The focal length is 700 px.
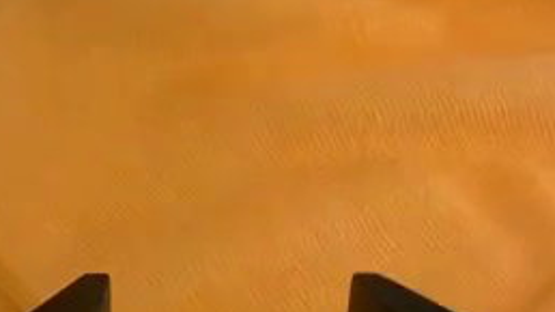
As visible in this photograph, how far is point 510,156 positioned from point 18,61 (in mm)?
153

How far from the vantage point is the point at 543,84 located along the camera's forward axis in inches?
9.55

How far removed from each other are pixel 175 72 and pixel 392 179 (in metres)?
0.07

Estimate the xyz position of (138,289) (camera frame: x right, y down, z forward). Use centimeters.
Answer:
(-3.6, 3.4, 17.5)

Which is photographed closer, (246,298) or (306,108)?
(246,298)

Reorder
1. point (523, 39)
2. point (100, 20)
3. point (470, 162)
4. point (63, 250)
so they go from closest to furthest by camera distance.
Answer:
point (63, 250), point (100, 20), point (470, 162), point (523, 39)

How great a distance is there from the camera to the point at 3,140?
0.18 m

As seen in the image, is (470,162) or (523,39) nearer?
(470,162)

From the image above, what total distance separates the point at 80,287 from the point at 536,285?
0.16 metres

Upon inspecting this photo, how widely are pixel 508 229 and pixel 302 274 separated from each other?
6.8 centimetres

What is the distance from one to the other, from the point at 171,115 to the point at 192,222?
0.03 m

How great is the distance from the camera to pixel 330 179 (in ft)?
0.69

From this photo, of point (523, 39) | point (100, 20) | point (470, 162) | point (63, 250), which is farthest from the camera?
point (523, 39)

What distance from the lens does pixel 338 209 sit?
207mm

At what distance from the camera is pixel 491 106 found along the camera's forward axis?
0.24 m

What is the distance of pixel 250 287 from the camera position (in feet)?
0.61

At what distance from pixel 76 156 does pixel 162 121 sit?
1.11 inches

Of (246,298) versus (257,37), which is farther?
(257,37)

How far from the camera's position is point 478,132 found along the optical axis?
0.761ft

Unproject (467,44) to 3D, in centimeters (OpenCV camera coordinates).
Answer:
(6.4, -3.8, 25.1)

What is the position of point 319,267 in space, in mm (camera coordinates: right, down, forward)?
(11, 31, 196)

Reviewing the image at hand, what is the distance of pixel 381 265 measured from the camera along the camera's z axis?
202 mm

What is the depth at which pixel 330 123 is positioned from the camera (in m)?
0.22
